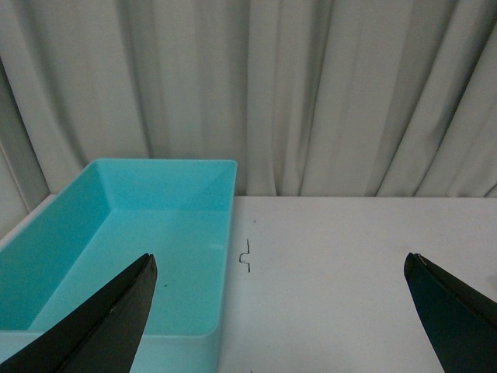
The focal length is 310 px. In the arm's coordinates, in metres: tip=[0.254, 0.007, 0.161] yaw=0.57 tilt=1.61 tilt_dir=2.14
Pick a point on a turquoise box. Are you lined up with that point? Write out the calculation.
Turquoise box: pixel (117, 264)
Spot straight below the gripper: below the picture
Gap right in the picture ≈ -0.193 m
Gap up in the picture ≈ 0.268 m
Picture right, in the arm's axes = (cos(yaw), sin(yaw)) = (cos(0.57), sin(0.57)) = (0.842, 0.540)
Picture up, in the arm's axes = (-sin(yaw), cos(yaw)) = (-0.540, 0.842)
Move = gap right × picture right + gap up × picture up = -0.193 × (0.842, 0.540) + 0.268 × (-0.540, 0.842) = (-0.307, 0.121) m
Target = tip + move = (0.254, 0.007) + (-0.307, 0.121) = (-0.053, 0.128) m
Distance to move = √((-0.307)² + 0.121²) = 0.330 m
Lined up (within 0.02 m)? 0.330 ≥ 0.02, so no
